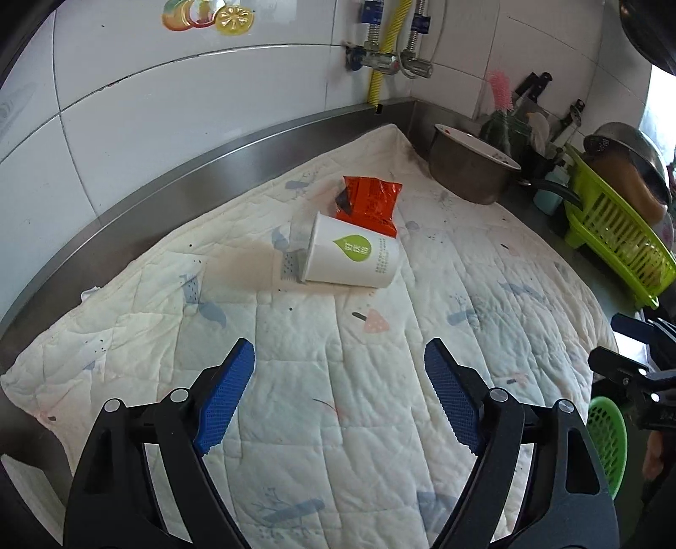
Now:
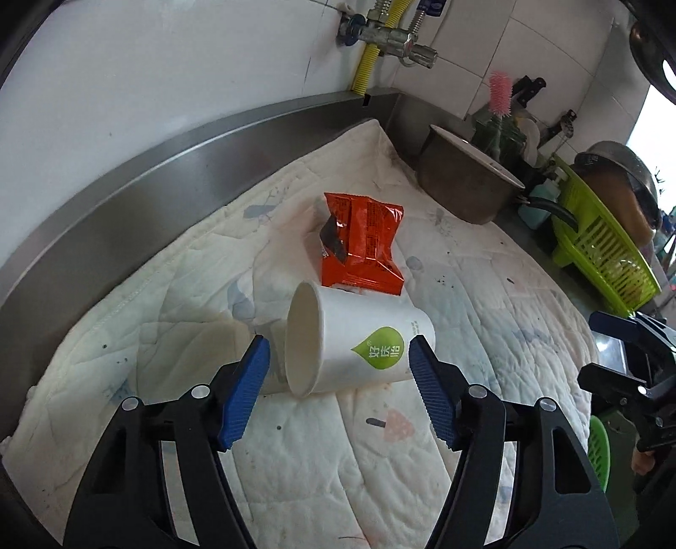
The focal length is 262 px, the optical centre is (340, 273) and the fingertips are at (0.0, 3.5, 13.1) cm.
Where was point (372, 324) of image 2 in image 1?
[350, 232]
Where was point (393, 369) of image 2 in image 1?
[366, 267]
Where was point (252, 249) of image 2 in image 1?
[291, 210]
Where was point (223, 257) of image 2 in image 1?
[271, 211]
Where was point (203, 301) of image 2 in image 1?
[256, 237]
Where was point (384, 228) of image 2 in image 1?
[385, 197]
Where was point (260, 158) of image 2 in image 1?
[297, 151]
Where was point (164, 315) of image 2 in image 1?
[228, 241]
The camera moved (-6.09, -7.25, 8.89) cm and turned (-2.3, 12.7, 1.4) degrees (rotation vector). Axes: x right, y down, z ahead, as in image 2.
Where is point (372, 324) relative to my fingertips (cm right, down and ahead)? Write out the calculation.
Same point in image 1: (350, 232)
Lens distortion: small
Without the rotation = (350, 232) rotated by (2.3, -12.7, -1.4) degrees = (290, 221)
Disparity in y = 221 - 324 = -103 px
Pixels from centre = 221 - 273 = -52 px
Depth = (focal length · move down - pixels from centre · move ahead) / disparity = (262 · (-7.25) - (-52) · 8.89) / (-103) = (-1899.5 - (-462.28)) / (-103) = -1437.22 / (-103) = 14.0 cm
Right of the camera = (x - centre x) · depth / focal length = (372 - 340) · 14.0 / 262 = 1.7 cm
Down from the camera = (y - centre y) · depth / focal length = (324 - 273) · 14.0 / 262 = 2.7 cm
From the fingertips = (right, down, depth) - fingertips = (1.7, 2.7, 14.0) - (0.0, 3.5, 13.1) = (1.7, -0.8, 0.9) cm
Between the fingers? maybe
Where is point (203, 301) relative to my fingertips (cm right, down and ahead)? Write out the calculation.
Same point in image 1: (256, 237)
Lens distortion: too large to triangulate
Estimated depth ≈ 17.7 cm
Right of the camera ≈ -10.3 cm
Down from the camera ≈ 2.1 cm
From the fingertips = (right, down, depth) - fingertips = (-10.3, 2.1, 17.7) - (0.0, 3.5, 13.1) = (-10.3, -1.4, 4.6) cm
Between the fingers? no
